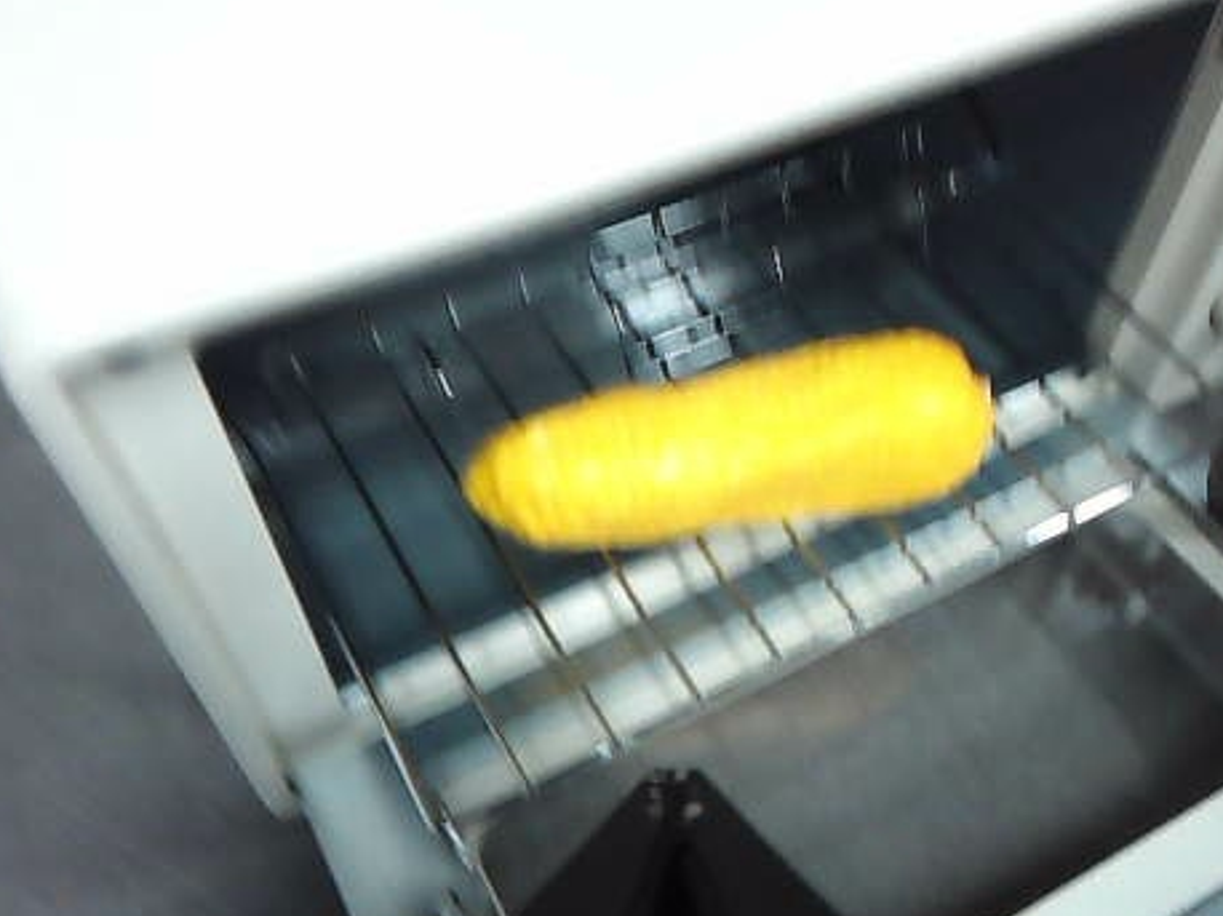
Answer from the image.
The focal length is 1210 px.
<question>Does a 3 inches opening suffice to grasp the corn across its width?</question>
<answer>yes</answer>
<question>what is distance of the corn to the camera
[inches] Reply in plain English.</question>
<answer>11.6 inches from the camera.</answer>
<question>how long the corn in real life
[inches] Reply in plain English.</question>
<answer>I'd guess 5.3 inches.</answer>
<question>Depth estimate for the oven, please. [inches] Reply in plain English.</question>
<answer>Maybe 8.1 inches.</answer>
